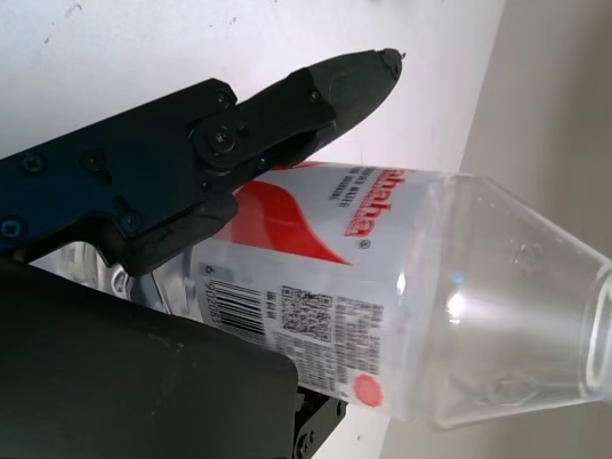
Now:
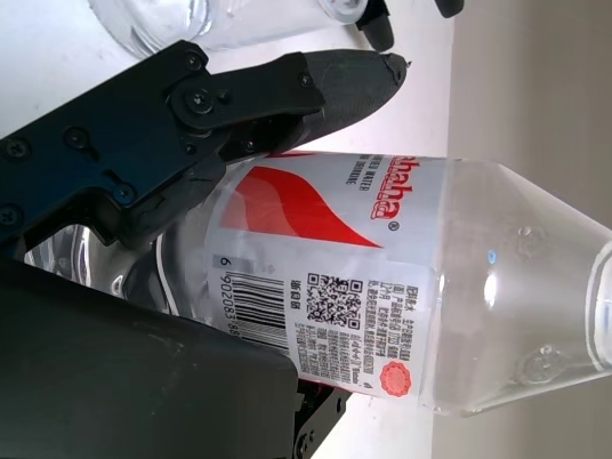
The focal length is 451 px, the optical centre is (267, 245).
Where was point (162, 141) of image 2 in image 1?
moved
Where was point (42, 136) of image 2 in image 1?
on the gripper
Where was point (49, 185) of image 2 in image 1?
on the gripper
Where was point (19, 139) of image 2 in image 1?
on the gripper
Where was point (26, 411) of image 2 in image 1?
on the gripper
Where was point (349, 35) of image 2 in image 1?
out of view
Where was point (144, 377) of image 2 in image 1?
on the gripper
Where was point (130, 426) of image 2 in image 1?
on the gripper
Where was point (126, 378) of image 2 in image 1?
on the gripper
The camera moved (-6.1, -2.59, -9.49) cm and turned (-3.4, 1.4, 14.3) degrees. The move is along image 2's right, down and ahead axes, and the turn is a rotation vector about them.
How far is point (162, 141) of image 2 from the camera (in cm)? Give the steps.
Match in image 1: it moved, so can't triangulate
Depth by eye ≈ 7.8 cm
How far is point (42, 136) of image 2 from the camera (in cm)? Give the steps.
Match in image 1: it moves with the camera, so can't triangulate
Depth by eye ≈ 6.9 cm
